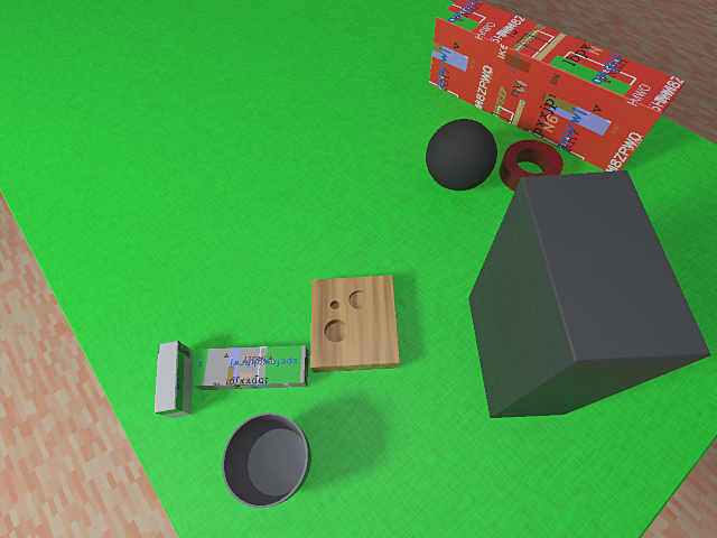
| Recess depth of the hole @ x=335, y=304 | 0.7 centimeters |
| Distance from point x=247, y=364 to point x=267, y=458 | 7.2 centimeters |
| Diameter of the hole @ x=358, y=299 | 1.7 centimeters |
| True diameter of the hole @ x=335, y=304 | 0.8 centimeters |
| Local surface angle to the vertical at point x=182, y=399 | 0° |
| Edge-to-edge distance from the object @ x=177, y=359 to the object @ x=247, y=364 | 0.8 centimeters |
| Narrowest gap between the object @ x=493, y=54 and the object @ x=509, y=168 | 2.2 centimeters |
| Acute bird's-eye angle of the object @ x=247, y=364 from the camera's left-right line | 1° |
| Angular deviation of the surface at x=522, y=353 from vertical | 0° |
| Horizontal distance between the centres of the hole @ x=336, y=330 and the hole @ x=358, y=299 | 3.3 centimeters |
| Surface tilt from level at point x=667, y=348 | 0° |
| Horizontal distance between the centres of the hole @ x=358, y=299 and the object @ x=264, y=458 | 13.8 centimeters |
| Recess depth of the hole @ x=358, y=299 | 0.4 centimeters |
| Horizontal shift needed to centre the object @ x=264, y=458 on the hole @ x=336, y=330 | 10.5 centimeters |
